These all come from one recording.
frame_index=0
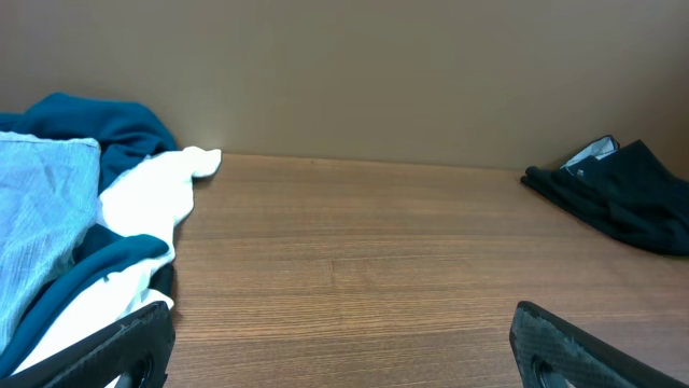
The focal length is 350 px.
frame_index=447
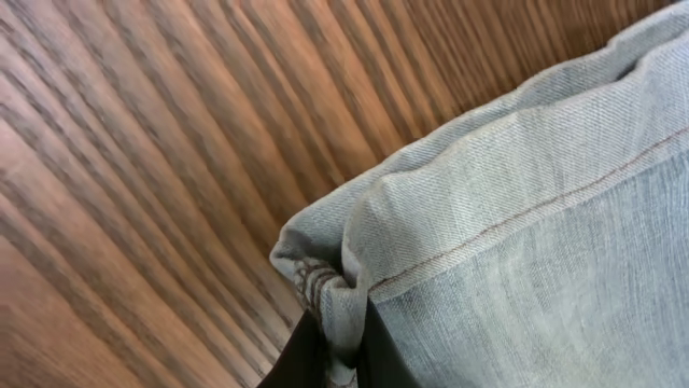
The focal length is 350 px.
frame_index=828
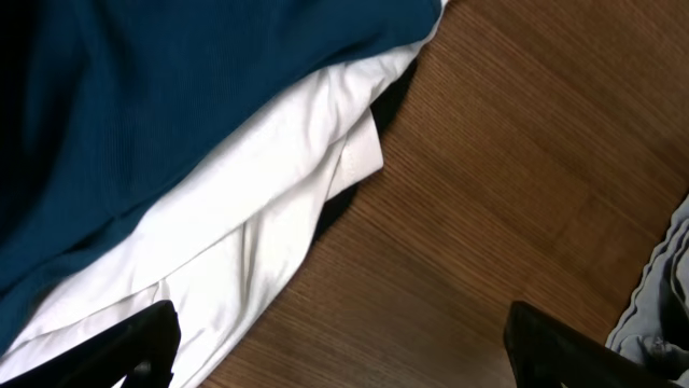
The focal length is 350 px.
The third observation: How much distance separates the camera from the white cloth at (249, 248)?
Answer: Around 0.175m.
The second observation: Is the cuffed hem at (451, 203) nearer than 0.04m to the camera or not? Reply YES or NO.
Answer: NO
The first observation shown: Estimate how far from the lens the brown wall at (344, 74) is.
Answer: 0.558m or so.
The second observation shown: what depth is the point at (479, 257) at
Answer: Roughly 0.104m.
